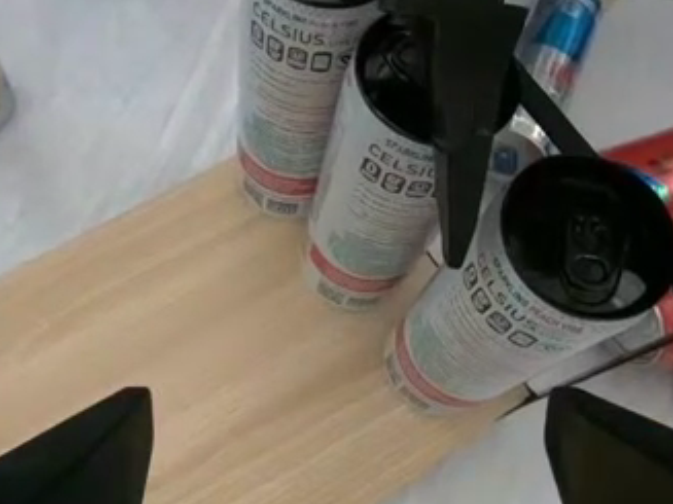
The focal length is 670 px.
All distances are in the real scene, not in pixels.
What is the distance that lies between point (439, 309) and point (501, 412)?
0.111m

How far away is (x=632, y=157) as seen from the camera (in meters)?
0.395

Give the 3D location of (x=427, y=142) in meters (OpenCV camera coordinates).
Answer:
(0.026, -0.032, 0.204)

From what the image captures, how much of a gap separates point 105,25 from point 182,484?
31.6 cm

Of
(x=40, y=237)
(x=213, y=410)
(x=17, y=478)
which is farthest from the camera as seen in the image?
(x=40, y=237)

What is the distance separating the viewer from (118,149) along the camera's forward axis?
1.365 feet

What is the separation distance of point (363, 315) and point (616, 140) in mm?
249

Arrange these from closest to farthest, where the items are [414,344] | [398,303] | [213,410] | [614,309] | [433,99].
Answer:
1. [433,99]
2. [614,309]
3. [414,344]
4. [213,410]
5. [398,303]

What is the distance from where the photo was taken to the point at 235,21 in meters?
0.469

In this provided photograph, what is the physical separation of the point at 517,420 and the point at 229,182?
21.2 centimetres

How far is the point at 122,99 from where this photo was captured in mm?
431

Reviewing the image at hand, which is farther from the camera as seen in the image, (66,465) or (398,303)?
(398,303)

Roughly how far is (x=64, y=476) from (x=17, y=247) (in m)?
0.349

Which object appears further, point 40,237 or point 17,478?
point 40,237

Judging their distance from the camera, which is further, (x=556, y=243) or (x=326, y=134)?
(x=326, y=134)

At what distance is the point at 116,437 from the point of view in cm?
8.4

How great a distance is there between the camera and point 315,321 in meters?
0.340

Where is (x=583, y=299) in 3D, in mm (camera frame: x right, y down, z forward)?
(71, 14, 198)

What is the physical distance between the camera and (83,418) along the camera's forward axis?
0.284ft

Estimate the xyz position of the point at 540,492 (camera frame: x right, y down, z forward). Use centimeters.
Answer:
(11.2, 13.4, 36.9)

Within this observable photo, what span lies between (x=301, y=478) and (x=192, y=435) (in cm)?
5.6

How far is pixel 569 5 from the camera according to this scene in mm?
449

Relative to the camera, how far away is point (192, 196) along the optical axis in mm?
359
